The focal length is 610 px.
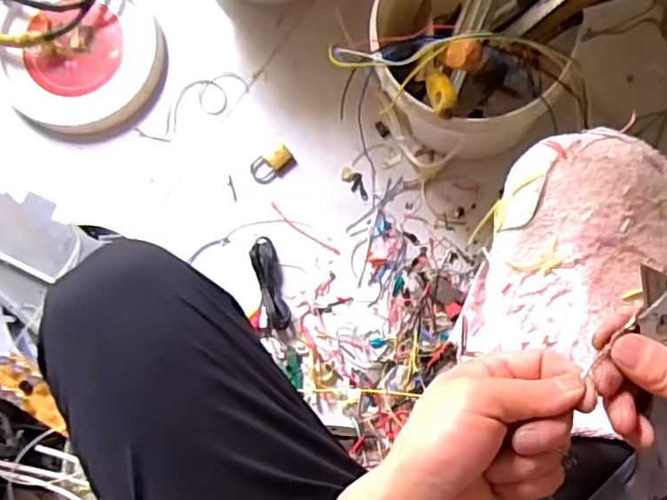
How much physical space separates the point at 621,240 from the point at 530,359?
0.396ft

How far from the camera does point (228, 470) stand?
418 millimetres

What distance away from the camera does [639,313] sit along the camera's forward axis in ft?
1.002

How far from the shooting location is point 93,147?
0.903 m

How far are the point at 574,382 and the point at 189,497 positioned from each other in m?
0.265

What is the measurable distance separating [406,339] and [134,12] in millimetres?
581

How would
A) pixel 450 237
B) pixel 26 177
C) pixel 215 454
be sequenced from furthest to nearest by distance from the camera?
pixel 26 177 > pixel 450 237 > pixel 215 454

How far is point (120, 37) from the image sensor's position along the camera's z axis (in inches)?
36.74

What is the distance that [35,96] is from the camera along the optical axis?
93.4cm

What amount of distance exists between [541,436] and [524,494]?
0.123ft

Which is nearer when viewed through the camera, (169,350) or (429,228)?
(169,350)

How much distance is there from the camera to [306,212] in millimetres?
850

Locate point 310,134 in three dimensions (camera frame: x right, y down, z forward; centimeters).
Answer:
(-2.3, -14.8, 85.6)

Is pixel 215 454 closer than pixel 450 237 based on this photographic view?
Yes

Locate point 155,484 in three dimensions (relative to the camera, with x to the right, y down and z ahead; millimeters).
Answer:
(-116, 159, 413)

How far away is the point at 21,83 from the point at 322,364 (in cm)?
56.6

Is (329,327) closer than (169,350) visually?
No

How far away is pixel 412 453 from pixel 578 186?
22.8 centimetres

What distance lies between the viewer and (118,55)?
93.4cm

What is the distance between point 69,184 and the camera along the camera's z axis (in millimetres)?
887

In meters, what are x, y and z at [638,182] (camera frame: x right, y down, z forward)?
(0.212, -0.046, 0.401)

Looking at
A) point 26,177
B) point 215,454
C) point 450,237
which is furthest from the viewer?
point 26,177

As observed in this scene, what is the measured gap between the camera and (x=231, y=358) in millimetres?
458
